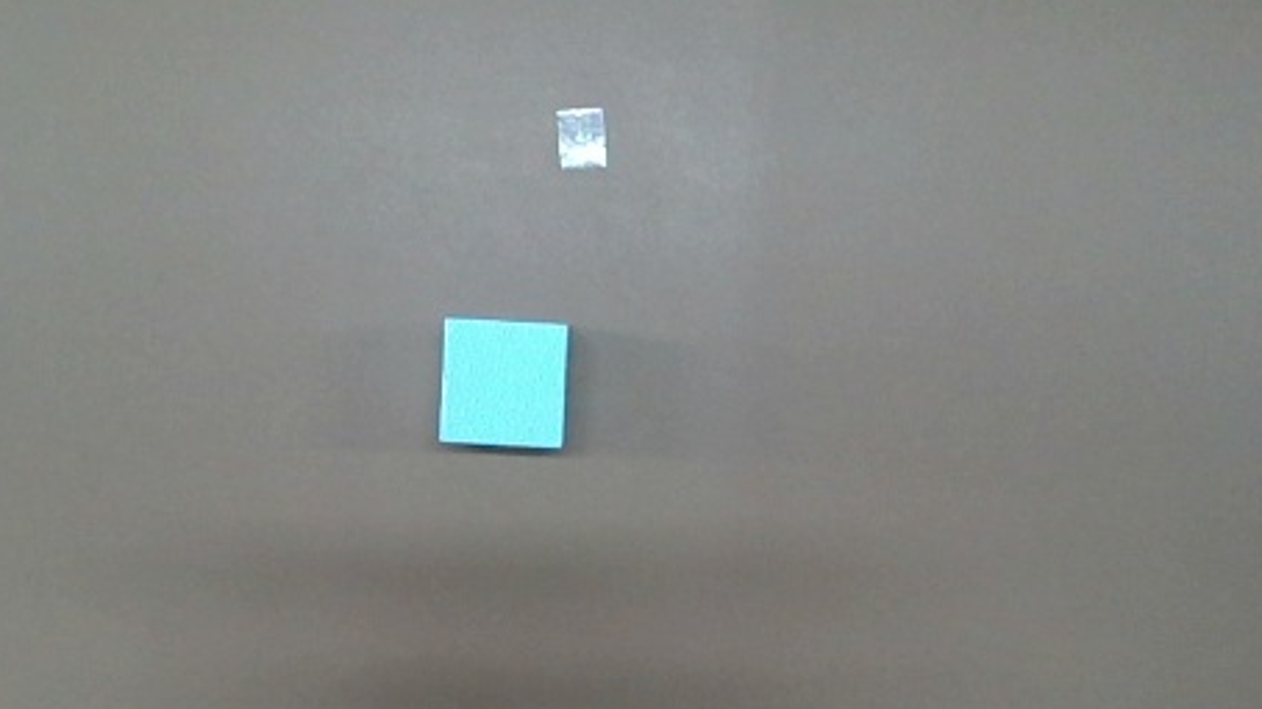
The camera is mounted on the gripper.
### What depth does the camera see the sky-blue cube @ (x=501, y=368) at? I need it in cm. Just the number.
52.3

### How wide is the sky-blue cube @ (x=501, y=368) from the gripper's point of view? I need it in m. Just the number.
0.059

